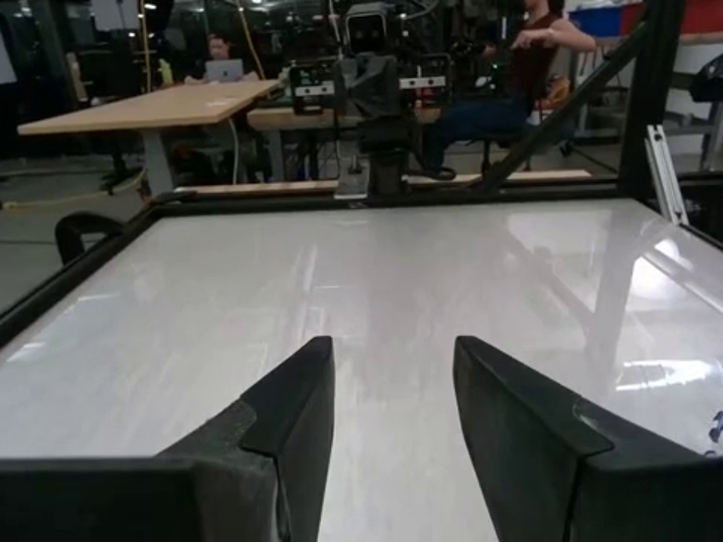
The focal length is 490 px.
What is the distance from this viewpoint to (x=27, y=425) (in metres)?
0.335

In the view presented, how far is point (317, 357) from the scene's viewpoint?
9.3 cm

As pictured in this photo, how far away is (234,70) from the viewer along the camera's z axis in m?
2.512

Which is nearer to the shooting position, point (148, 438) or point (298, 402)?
point (298, 402)

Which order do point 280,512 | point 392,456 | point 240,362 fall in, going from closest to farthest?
point 280,512, point 392,456, point 240,362

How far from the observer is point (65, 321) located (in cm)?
46.9

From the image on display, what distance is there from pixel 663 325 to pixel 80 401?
504 mm

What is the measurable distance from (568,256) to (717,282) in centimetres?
15.2

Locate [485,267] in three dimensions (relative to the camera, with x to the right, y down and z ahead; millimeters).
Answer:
(146, -4, 580)

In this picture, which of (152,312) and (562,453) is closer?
(562,453)

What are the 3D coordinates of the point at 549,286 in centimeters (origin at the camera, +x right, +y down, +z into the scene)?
(20.0, 1.7, 52.6)

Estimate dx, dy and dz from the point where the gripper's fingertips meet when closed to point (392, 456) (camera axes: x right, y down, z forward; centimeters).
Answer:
(1.3, 10.3, 21.3)

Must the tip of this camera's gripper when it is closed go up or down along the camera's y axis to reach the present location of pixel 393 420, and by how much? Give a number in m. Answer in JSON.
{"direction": "down", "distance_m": 0.089}

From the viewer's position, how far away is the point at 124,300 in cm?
51.2

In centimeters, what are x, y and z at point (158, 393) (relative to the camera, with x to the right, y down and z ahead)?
(-15.7, 9.5, 37.2)

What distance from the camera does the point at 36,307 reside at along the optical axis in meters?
0.480

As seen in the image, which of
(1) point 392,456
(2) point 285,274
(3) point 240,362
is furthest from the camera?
(2) point 285,274

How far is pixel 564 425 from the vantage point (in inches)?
2.60

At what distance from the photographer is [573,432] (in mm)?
64

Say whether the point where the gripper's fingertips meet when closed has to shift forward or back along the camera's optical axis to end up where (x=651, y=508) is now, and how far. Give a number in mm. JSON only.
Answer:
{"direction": "back", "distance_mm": 63}

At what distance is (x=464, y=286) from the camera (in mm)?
542

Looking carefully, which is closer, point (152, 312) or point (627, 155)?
point (152, 312)

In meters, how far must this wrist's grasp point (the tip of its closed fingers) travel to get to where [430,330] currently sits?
0.367

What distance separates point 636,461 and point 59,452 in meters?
0.358

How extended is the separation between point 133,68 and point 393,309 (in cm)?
290.3

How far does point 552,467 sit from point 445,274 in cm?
51.5

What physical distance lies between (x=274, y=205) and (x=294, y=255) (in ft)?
0.527
